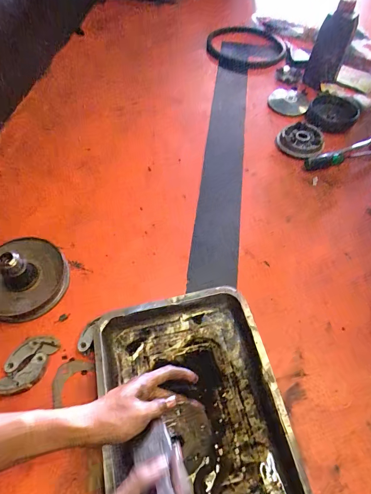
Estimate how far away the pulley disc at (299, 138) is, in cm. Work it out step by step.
Edges: (275, 140), (323, 140)
Physical size ≈ 12.8 cm
Apparent size = 323 − 275 = 48 px
Focal length ≈ 320 px
Distance from the camera = focal length × physical size / apparent size = 320 × 12.8 / 48 = 85.3 cm
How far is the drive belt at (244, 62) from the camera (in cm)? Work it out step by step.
Edges: (206, 48), (286, 48)
Physical size ≈ 30.2 cm
Apparent size = 286 − 206 = 80 px
Distance from the camera = focal length × physical size / apparent size = 320 × 30.2 / 80 = 120.8 cm
